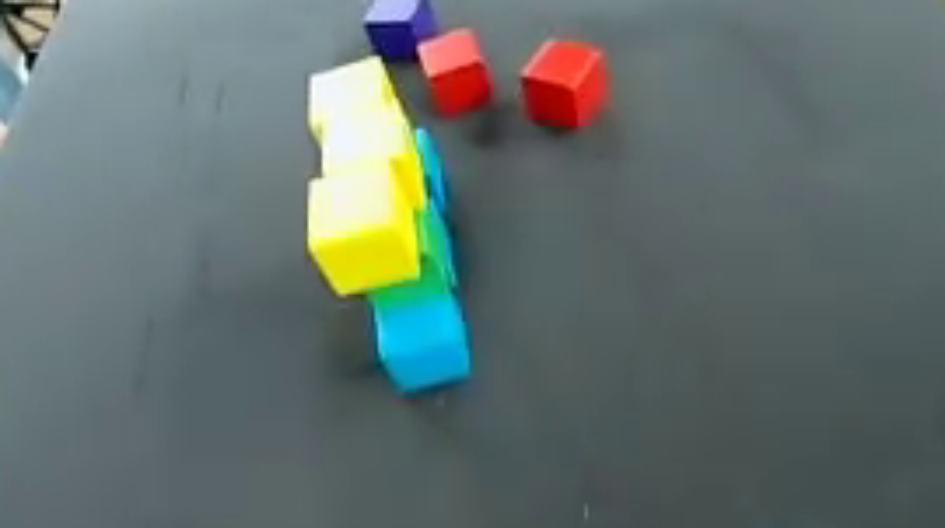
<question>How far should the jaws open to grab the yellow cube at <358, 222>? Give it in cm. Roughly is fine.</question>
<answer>3 centimetres</answer>
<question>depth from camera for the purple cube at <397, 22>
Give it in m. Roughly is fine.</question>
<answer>0.40 metres</answer>
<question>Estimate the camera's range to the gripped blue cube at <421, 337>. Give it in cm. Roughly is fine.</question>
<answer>28 centimetres</answer>
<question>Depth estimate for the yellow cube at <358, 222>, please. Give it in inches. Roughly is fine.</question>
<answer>9 inches</answer>
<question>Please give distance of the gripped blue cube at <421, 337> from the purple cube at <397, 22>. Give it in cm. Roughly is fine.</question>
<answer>21 centimetres</answer>
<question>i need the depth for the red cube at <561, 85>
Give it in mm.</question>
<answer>345 millimetres</answer>
